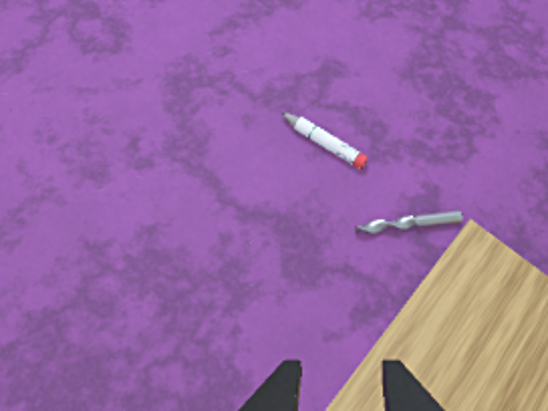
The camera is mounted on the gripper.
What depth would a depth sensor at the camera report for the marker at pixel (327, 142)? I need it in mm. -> 530 mm.
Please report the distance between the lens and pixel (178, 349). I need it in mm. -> 450 mm.
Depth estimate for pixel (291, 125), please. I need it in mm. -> 551 mm.
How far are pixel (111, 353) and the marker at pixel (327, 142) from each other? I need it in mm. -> 246 mm.
